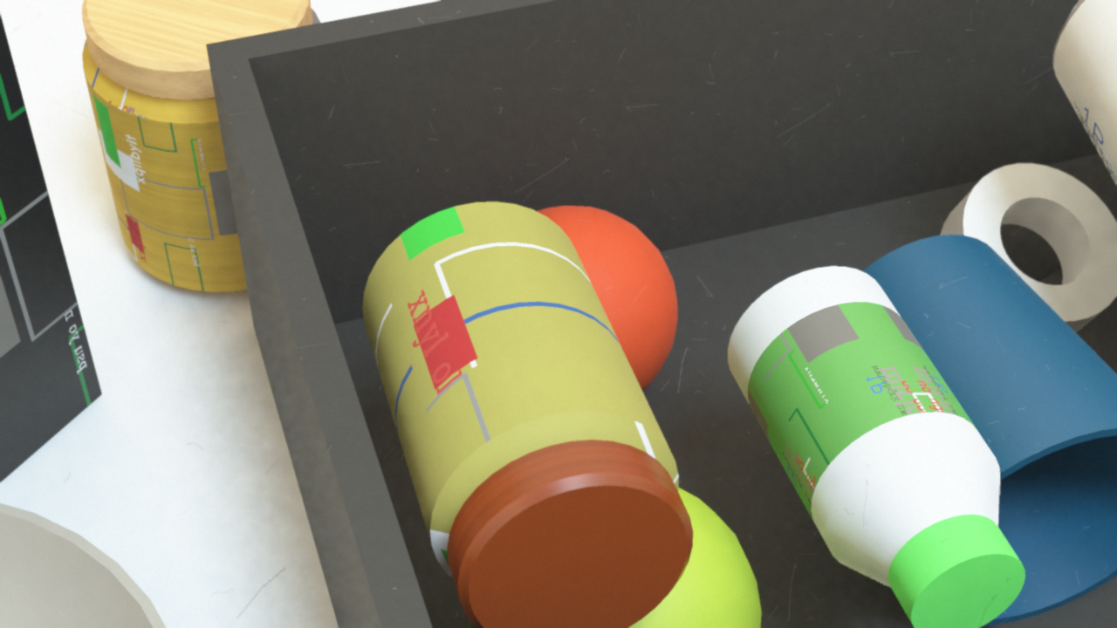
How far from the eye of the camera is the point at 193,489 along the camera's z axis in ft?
1.877

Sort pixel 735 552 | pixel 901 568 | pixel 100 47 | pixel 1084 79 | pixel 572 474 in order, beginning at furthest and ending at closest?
1. pixel 100 47
2. pixel 1084 79
3. pixel 735 552
4. pixel 901 568
5. pixel 572 474

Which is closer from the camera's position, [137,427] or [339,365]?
[339,365]

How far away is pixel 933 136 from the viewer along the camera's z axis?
64.4 centimetres

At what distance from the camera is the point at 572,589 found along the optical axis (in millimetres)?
417

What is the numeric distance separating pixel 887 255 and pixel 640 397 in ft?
0.457

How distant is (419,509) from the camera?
1.848 ft

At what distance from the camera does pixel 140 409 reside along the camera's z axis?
23.41 inches

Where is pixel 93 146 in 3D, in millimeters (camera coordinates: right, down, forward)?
(-174, -63, 684)

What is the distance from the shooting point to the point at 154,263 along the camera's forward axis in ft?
2.042

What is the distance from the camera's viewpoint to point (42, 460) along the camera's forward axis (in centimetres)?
58.0

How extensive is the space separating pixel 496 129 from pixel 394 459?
0.109m

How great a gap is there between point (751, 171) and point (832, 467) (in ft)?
0.637

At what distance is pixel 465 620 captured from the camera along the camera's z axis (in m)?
0.535

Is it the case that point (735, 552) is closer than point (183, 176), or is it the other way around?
point (735, 552)

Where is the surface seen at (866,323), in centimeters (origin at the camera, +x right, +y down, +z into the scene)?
(8.0, 0.2, 47.8)

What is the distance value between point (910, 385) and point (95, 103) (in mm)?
282
